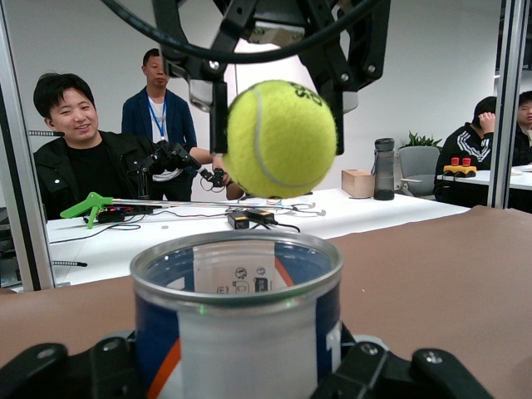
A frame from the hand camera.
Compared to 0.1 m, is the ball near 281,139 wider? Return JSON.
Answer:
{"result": false}
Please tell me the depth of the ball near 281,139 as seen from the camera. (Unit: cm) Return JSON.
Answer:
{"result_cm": 18.9}
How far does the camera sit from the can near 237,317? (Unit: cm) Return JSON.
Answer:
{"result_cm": 8.3}
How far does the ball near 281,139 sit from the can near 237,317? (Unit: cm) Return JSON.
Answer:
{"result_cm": 12.6}
